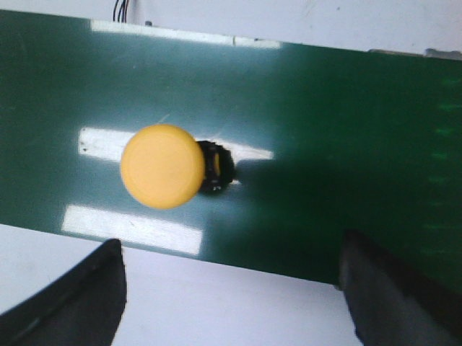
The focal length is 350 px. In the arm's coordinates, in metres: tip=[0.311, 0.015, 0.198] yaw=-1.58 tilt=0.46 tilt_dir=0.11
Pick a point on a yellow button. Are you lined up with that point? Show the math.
Yellow button: at (162, 166)
Going straight down, the gripper lands at: (247, 232)
Offset right in the picture ≈ -0.028 m
Offset up in the picture ≈ 0.034 m
Picture right, in the arm's axes = (cos(yaw), sin(yaw)) = (cos(-1.58), sin(-1.58)) = (-0.009, -1.000)
Picture up, in the arm's axes = (-sin(yaw), cos(yaw)) = (1.000, -0.009)
Move = offset right × picture right + offset up × picture up = -0.028 × (-0.009, -1.000) + 0.034 × (1.000, -0.009) = (0.034, 0.028) m
Target = tip + move = (0.311, 0.015) + (0.034, 0.028) = (0.345, 0.043) m
Length of the move = √(0.034² + 0.028²) = 0.044 m
Lined up (within 0.02 m)? 0.044 ≥ 0.02, so no
